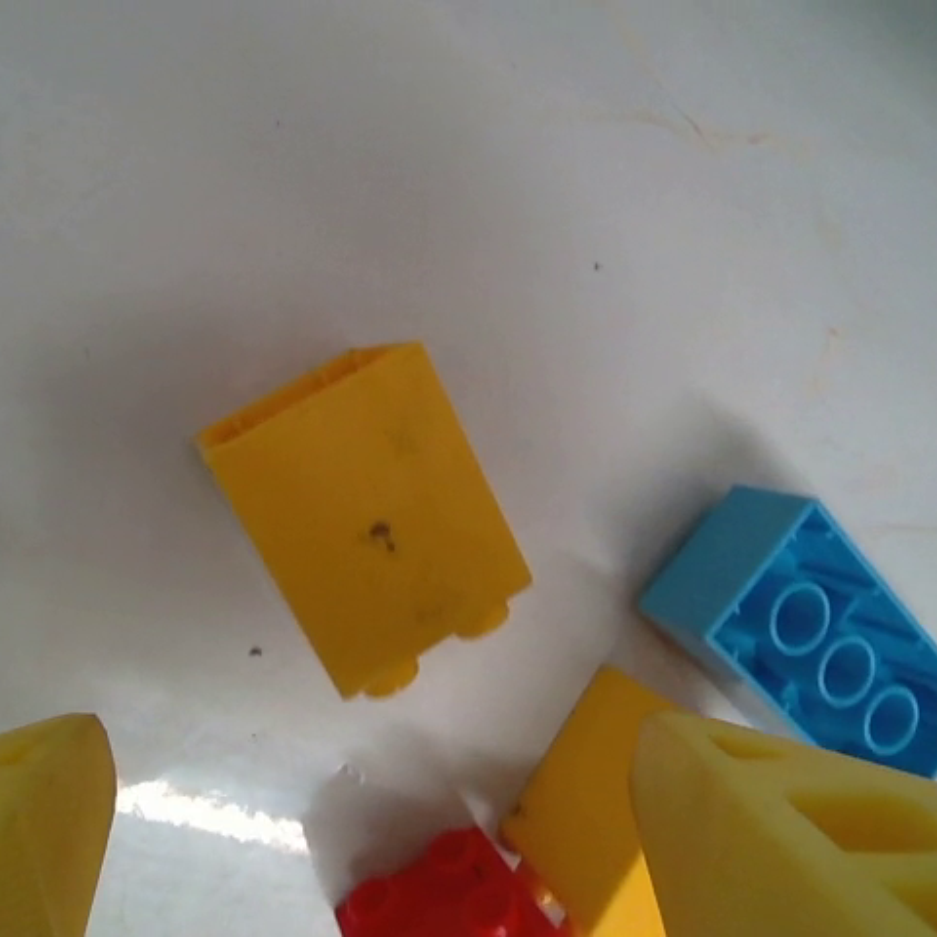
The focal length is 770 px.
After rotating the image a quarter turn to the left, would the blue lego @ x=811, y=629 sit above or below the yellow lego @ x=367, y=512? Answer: above
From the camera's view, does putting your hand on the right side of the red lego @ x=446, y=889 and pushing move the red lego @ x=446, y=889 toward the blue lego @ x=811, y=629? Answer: no
